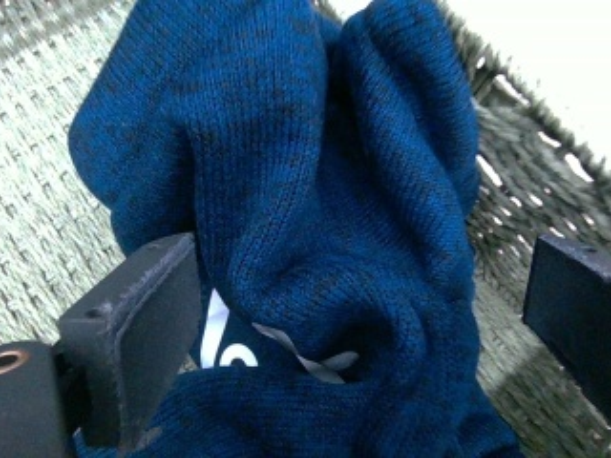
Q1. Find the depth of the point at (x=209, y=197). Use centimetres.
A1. Approx. 10.8 centimetres

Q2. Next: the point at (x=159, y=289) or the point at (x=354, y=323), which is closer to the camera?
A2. The point at (x=159, y=289)

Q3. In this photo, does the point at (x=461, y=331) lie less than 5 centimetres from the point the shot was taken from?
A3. No

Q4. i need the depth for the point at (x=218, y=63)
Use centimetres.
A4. Approx. 10.1 centimetres

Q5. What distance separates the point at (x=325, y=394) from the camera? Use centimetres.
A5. Approx. 11.0 centimetres

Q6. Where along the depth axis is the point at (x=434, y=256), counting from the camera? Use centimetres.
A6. Approx. 10.7 centimetres

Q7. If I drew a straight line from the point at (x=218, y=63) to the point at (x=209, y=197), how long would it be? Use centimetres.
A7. Approx. 3.3 centimetres

